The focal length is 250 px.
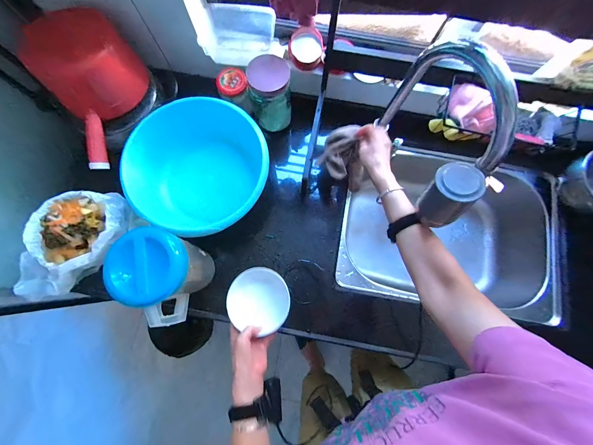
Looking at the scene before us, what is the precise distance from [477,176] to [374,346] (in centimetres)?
43.8

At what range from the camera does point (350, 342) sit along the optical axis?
0.593 m

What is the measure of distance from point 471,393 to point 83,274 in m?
0.738

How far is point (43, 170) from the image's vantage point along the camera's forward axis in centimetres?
63.2

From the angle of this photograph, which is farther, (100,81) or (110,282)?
(100,81)

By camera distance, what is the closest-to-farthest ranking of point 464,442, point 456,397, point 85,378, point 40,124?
1. point 464,442
2. point 456,397
3. point 40,124
4. point 85,378

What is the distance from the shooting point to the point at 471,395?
0.264 m

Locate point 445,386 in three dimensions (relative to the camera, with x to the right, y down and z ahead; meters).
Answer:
(0.178, 0.195, 0.303)

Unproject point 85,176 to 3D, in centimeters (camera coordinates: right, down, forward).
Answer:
(-58.8, -12.9, 70.9)

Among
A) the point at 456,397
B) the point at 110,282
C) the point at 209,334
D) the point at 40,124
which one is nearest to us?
the point at 456,397

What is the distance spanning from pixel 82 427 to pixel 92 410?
7.7 cm

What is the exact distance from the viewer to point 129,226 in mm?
598

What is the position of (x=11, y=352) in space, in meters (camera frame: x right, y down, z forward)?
(-1.431, 0.649, 1.275)

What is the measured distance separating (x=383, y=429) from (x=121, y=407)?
155.8cm

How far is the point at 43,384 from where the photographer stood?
4.186 ft

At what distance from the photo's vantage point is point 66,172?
0.673m

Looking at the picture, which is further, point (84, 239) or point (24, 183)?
point (24, 183)

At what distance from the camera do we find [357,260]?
840mm

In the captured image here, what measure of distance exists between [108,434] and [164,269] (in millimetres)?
1468

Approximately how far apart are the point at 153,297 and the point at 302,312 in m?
0.332

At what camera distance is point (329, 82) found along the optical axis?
2.019 feet

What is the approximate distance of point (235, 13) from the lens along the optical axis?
57.8 cm

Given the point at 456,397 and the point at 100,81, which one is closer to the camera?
the point at 456,397
